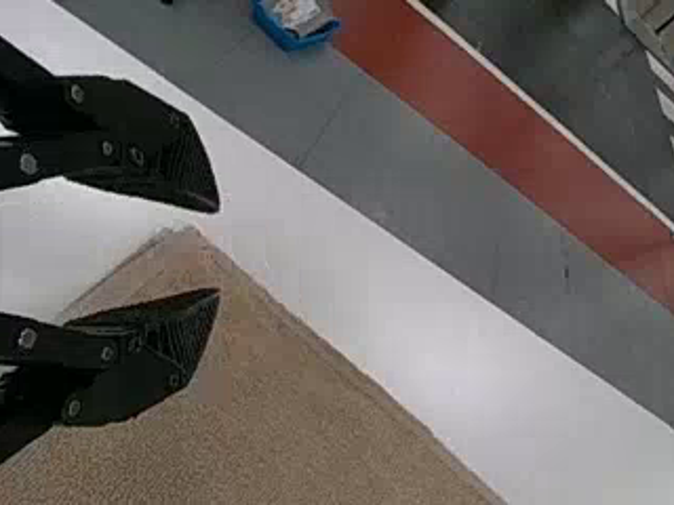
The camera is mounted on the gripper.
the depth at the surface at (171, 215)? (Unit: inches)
Depth: 12.0 in.

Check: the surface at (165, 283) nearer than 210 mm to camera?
no

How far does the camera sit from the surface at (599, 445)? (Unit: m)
That's 0.391 m.

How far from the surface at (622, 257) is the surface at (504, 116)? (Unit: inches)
approx 39.1 in

